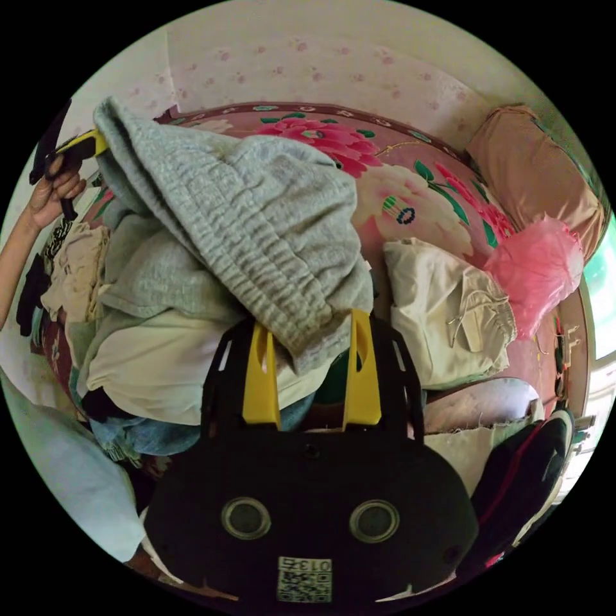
Q: Is it the spot at <360, 230> or the spot at <421, 206> that's farther from the camera?
A: spot at <421, 206>
Q: Is it the spot at <411, 210> or the spot at <430, 298> that's farther from the camera?
A: spot at <411, 210>
Q: Is it the spot at <436, 226> or the spot at <443, 294> that's farther from the camera?
A: spot at <436, 226>
Q: Give me the depth of the spot at <362, 194>. I need it in inches.
A: 18.6
Q: Give an estimate of the distance between the spot at <362, 194> and the spot at <360, 230>. I need it in inches.
A: 6.3
